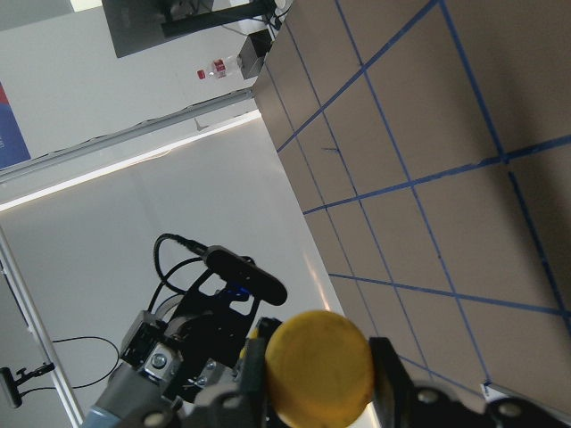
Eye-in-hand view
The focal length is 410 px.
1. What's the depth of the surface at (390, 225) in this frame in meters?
Approx. 0.949 m
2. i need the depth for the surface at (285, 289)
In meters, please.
Approx. 0.373 m
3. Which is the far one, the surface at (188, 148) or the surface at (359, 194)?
The surface at (188, 148)
